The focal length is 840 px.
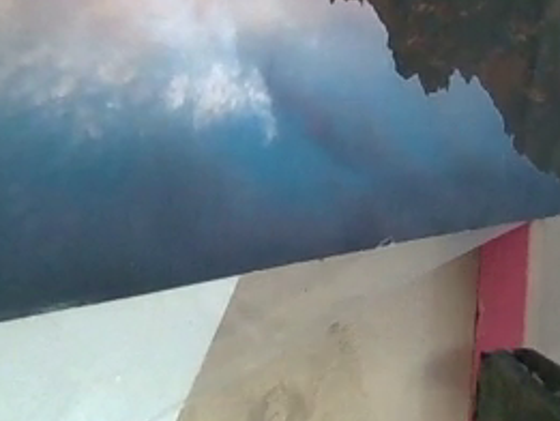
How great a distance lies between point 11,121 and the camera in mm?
162

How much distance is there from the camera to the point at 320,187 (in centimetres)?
24.9

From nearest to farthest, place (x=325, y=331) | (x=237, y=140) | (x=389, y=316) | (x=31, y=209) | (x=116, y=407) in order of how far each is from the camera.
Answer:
(x=31, y=209)
(x=116, y=407)
(x=237, y=140)
(x=325, y=331)
(x=389, y=316)

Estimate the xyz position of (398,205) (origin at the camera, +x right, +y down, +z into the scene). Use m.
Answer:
(0.037, -0.002, 0.281)

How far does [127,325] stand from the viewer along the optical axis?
195mm

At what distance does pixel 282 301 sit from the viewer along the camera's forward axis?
0.25 meters

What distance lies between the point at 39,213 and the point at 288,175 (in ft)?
0.28

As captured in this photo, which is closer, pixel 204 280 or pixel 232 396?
pixel 204 280

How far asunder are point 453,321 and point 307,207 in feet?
0.40

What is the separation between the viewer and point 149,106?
0.627ft

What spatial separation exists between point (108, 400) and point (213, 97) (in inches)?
2.99

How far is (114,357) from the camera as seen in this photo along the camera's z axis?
0.632ft

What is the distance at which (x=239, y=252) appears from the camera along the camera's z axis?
22.2cm

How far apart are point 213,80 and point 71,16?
0.05 metres

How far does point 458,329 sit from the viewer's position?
0.35 m

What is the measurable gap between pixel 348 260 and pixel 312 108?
5.9 centimetres

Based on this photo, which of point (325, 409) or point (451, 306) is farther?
point (451, 306)

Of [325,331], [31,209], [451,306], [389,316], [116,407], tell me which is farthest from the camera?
[451,306]

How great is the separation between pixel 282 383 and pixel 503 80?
155 mm

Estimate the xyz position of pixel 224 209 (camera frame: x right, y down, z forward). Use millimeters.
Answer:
(-15, -1, 216)

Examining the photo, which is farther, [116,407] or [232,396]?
[232,396]

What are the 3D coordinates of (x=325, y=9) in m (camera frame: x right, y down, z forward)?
(0.013, -0.058, 0.243)

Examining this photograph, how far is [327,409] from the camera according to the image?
0.28 m
